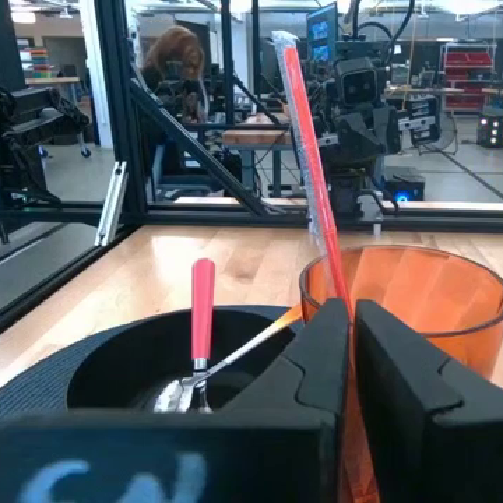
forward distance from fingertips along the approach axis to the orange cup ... 4.2 inches
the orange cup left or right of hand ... Right
